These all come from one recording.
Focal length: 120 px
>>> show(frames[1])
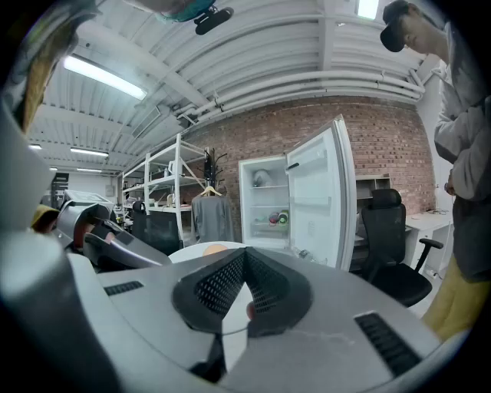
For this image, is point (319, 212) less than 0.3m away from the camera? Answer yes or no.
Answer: no
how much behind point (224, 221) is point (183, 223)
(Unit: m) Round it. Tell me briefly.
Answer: Depth difference is 0.85m.
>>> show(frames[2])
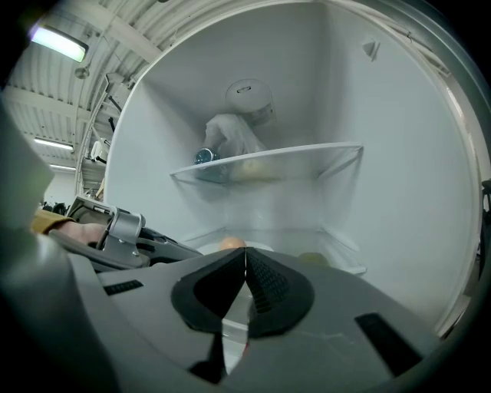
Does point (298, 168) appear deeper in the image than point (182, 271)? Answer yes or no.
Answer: yes
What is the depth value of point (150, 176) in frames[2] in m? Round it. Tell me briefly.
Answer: Estimated at 0.22m.
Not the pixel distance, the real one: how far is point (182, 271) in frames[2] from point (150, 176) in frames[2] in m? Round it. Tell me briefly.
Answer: Estimated: 0.25m.
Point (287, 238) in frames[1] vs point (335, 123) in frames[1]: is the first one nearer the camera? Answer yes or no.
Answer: no
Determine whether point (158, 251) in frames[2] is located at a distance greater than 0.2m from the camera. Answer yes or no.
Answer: no
